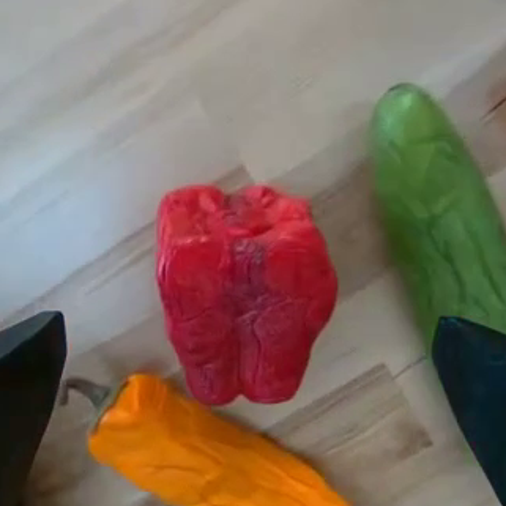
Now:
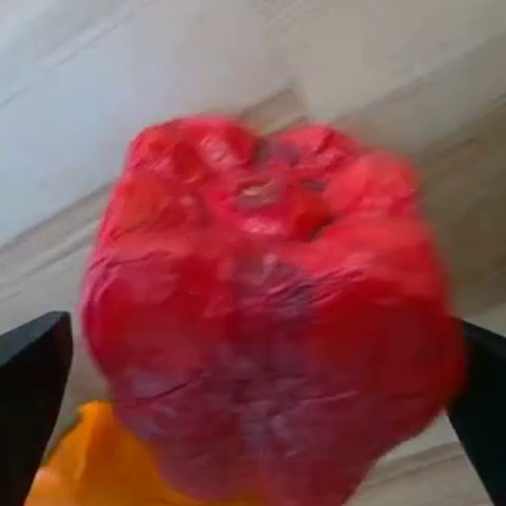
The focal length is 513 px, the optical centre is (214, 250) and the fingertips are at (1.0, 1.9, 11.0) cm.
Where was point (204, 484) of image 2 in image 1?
[217, 385]
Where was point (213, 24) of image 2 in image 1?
[194, 137]
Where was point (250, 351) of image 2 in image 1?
[241, 283]
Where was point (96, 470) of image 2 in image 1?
[146, 408]
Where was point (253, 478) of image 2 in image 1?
[245, 371]
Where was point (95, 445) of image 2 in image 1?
[138, 398]
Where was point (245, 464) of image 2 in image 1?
[241, 359]
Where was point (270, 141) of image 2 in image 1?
[233, 196]
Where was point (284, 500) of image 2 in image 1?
[263, 388]
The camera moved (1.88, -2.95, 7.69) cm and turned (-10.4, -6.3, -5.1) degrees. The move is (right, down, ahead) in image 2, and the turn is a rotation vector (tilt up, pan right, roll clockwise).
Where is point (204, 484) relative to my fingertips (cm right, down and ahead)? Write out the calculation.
Same point in image 1: (217, 385)
Lens distortion: small
Corrected for the turn = (217, 385) rotated by (10.4, 6.3, 5.1) degrees = (265, 292)
Disparity in y = 292 - 484 = -192 px
Pixels from centre = 292 - 250 = 42 px
Depth = (focal length * move down - pixels from centre * move ahead) / disparity = (513 * (-2.95) - 42 * 7.69) / (-192) = (-1513.35 - 322.98) / (-192) = -1836.33 / (-192) = 9.6 cm
Right of the camera = (x - centre x) * depth / focal length = (204 - 214) * 9.6 / 513 = -0.2 cm
Down from the camera = (y - centre y) * depth / focal length = (484 - 250) * 9.6 / 513 = 4.4 cm
Offset = (right, down, depth) - fingertips = (-0.2, 4.4, 9.6) - (1.0, 1.9, 11.0) = (-1.2, 2.5, -1.4) cm
Between the fingers? no
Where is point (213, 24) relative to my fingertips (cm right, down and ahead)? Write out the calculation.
Same point in image 1: (194, 137)
Lens distortion: small
Corrected for the turn = (194, 137) rotated by (10.4, 6.3, 5.1) degrees = (266, 35)
Disparity in x = 266 - 213 = 53 px
Pixels from centre = 266 - 214 = 52 px
Depth = (focal length * move right - pixels from centre * move ahead) / disparity = (513 * 1.88 - 52 * 7.69) / 53 = (964.44 - 399.88) / 53 = 564.56 / 53 = 10.7 cm
Right of the camera = (x - centre x) * depth / focal length = (213 - 214) * 10.7 / 513 = 0.0 cm
Down from the camera = (y - centre y) * depth / focal length = (24 - 250) * 10.7 / 513 = -4.7 cm
Offset = (right, down, depth) - fingertips = (0.0, -4.7, 10.7) - (1.0, 1.9, 11.0) = (-1.0, -6.6, -0.3) cm
Between the fingers? no
